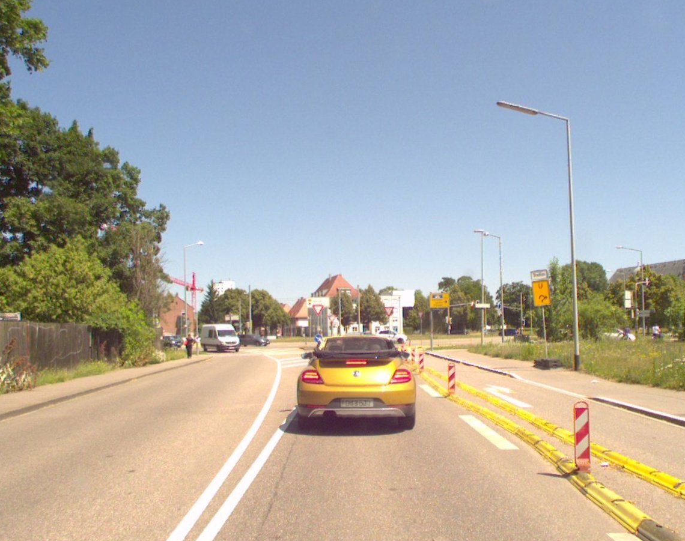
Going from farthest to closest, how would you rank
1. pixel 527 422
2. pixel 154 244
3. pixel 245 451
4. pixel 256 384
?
pixel 154 244 → pixel 256 384 → pixel 527 422 → pixel 245 451

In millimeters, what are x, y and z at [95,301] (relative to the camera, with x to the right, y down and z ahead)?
(-12389, 1637, 29246)

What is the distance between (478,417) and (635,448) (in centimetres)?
308

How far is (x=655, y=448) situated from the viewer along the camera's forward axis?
23.0ft

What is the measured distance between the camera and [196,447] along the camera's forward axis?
7.64 metres

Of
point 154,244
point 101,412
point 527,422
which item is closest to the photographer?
point 527,422

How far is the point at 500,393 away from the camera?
13567 mm

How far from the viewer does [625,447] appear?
23.2 feet

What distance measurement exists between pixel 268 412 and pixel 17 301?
75.5 feet

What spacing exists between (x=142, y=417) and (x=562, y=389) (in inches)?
392

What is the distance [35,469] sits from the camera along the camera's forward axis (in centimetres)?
677

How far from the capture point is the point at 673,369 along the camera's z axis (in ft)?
47.0

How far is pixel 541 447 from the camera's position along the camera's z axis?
697 centimetres

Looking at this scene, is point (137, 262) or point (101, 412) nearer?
point (101, 412)

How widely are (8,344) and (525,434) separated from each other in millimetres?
14690

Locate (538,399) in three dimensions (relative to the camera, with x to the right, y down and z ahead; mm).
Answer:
(4171, 2738, 12163)

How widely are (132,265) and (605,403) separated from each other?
103 ft

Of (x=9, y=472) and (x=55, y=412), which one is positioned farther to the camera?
(x=55, y=412)

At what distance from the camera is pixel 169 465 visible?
6.68 metres

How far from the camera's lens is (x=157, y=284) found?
37.5m

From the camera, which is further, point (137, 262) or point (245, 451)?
point (137, 262)

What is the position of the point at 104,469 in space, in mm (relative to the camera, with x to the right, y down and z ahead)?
(-2756, 2284, 6587)

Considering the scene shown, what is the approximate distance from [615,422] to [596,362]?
34.4ft
